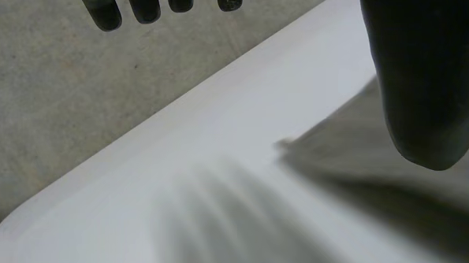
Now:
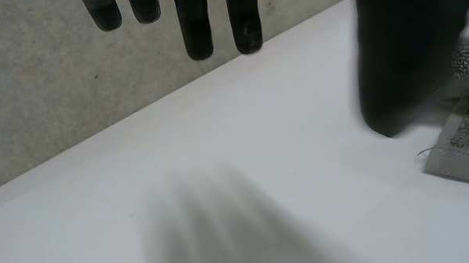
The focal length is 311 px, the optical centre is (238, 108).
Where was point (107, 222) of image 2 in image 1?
[188, 199]
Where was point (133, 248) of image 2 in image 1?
[226, 219]
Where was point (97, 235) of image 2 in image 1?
[181, 211]
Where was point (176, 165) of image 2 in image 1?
[241, 141]
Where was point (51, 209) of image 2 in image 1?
[122, 194]
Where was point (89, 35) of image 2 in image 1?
[126, 25]
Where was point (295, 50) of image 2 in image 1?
[330, 25]
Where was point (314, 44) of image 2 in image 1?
[348, 17]
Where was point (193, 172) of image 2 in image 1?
[262, 145]
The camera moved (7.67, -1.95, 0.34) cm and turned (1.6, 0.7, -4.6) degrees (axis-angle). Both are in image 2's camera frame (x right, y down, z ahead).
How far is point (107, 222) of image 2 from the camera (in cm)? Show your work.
Match in image 1: (188, 199)
Lens distortion: small
With the camera's turn undone = (188, 199) rotated by (-1.6, -0.7, 4.6) degrees = (176, 204)
Disparity in x = 176 - 107 = 69 px
Pixels from centre = 176 - 238 = -62 px
Depth = (focal length * move right - pixels from centre * move ahead) / disparity = (311 * 7.67 - (-62) * 0.34) / 69 = (2385.37 - (-21.08)) / 69 = 2406.45 / 69 = 34.9 cm
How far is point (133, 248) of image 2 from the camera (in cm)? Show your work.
Match in image 1: (226, 219)
Lens distortion: small
With the camera's turn undone = (226, 219) rotated by (-1.6, -0.7, 4.6) degrees = (213, 227)
Disparity in x = 213 - 133 = 80 px
Pixels from centre = 213 - 238 = -25 px
Depth = (focal length * move right - pixels from centre * move ahead) / disparity = (311 * 7.67 - (-25) * 0.34) / 80 = (2385.37 - (-8.5)) / 80 = 2393.87 / 80 = 29.9 cm
